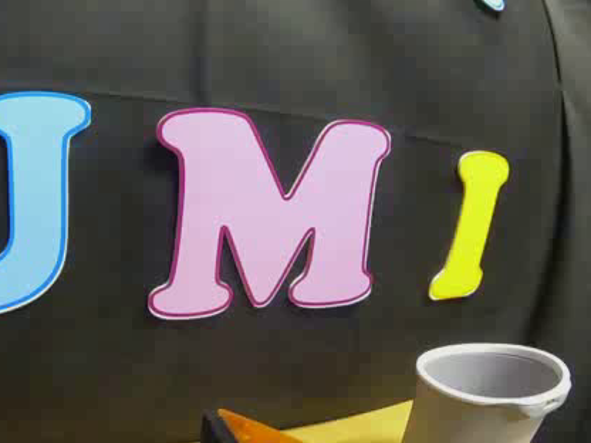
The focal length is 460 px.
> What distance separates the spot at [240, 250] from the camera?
67.2 cm.
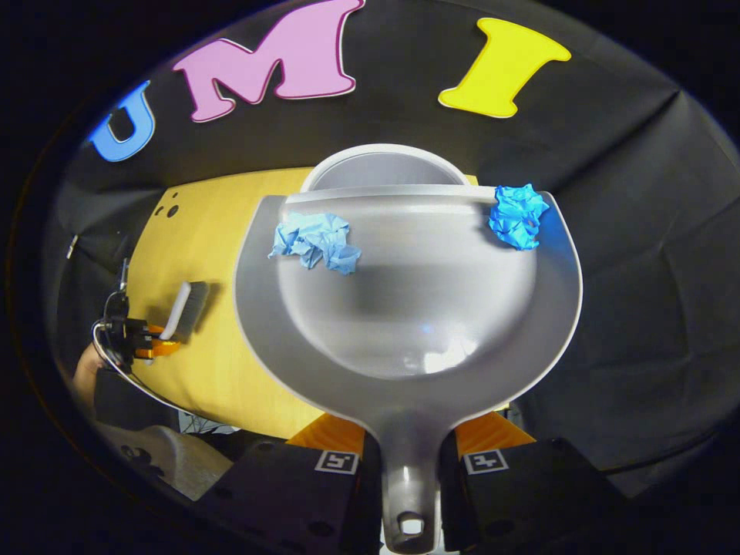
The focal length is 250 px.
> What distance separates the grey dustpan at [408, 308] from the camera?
15.4 cm.
